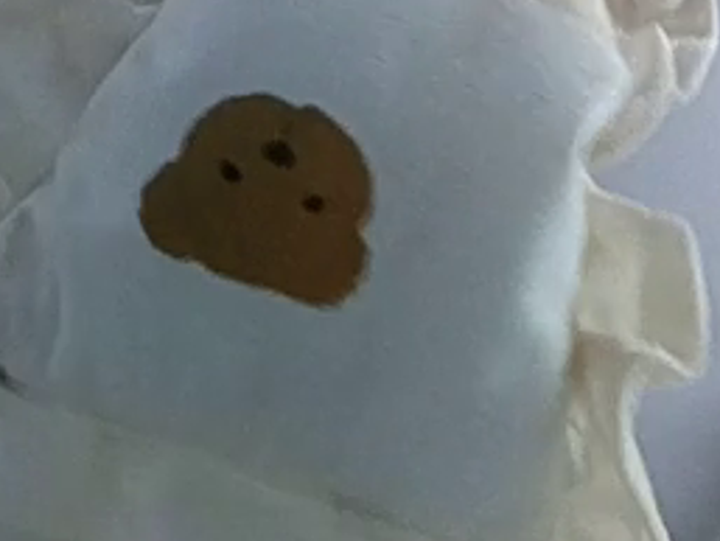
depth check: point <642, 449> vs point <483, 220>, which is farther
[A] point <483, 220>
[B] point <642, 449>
B
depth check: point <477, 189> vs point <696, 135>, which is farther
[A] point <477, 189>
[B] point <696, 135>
B
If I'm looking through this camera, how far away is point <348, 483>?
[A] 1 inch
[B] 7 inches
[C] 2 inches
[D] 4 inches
B
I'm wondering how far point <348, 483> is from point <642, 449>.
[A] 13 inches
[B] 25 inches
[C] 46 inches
B
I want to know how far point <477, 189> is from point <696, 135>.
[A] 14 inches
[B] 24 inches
B
